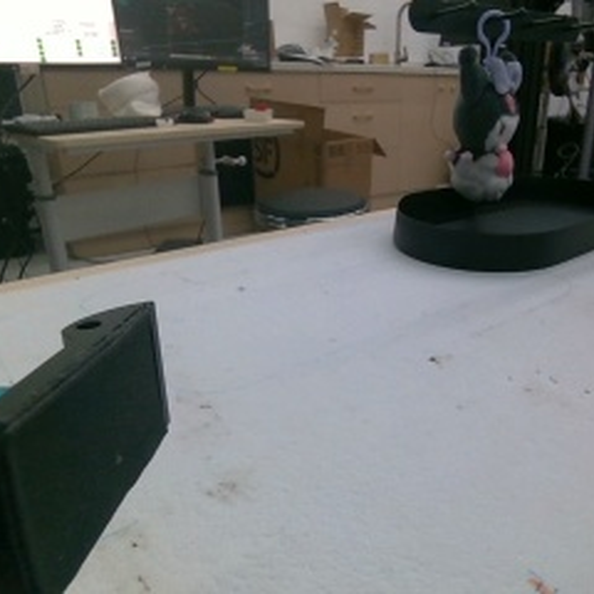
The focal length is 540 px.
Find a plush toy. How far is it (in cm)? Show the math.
Position in the image: (491, 73)
Edges: (477, 200), (493, 44)
Apparent span = sqrt((493 - 477)**2 + (200 - 44)**2) = 157 px
Real span ~ 14.5 cm
Depth = focal length * real span / apparent span = 540 * 14.5 / 157 = 49.9 cm
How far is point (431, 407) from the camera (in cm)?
24.1
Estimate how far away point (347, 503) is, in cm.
18.6
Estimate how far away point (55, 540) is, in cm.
6.0
